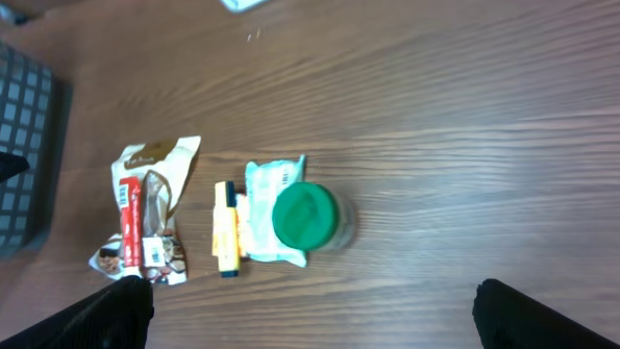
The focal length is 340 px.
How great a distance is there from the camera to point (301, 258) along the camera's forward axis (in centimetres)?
39.2

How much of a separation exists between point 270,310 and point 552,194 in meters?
0.33

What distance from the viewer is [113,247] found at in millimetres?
498

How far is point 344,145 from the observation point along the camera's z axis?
0.41m

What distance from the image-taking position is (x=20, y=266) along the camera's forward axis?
627 mm

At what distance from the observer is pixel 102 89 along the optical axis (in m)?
0.63

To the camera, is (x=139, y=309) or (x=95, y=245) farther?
(x=95, y=245)

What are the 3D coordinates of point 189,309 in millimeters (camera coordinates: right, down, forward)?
(-163, 182, 457)

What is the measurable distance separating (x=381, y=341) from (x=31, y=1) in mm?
1030

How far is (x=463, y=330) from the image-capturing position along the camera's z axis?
12.72 inches

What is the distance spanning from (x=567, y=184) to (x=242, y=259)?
1.202 ft

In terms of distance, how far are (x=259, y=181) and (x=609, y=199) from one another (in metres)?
0.35

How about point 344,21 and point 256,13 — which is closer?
point 344,21

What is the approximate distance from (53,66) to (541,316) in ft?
2.99

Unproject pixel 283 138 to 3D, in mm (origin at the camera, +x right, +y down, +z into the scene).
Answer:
(-34, -48, 446)

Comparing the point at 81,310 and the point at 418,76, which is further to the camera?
the point at 418,76

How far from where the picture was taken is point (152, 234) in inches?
18.27

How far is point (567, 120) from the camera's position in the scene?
31.9 centimetres

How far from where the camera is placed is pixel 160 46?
584 mm

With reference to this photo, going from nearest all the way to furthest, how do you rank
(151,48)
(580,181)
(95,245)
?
(580,181) < (95,245) < (151,48)

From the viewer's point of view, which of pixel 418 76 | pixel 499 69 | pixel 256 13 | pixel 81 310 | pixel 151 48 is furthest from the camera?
pixel 151 48

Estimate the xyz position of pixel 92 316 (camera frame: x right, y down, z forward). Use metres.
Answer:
(-0.046, 0.030, 0.072)

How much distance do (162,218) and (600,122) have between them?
1.705 feet
